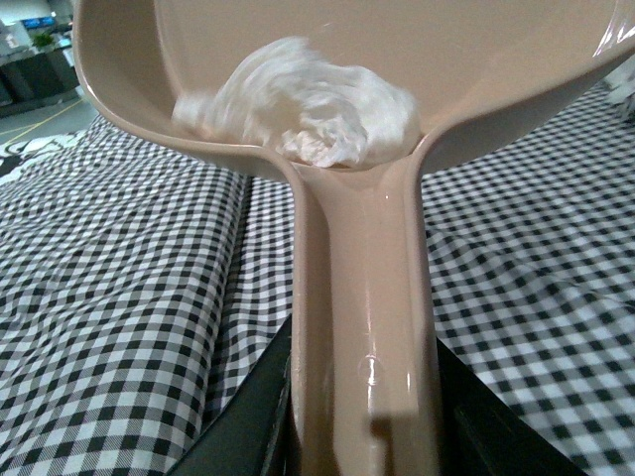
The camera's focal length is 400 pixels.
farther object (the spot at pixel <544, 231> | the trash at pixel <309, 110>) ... The spot at pixel <544, 231>
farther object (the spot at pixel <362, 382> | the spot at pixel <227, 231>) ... The spot at pixel <227, 231>
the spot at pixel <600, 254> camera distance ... 0.419 metres
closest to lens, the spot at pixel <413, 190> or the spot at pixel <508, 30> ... The spot at pixel <413, 190>
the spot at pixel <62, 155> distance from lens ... 0.906 metres
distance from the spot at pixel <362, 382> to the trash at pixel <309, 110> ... 0.102 metres
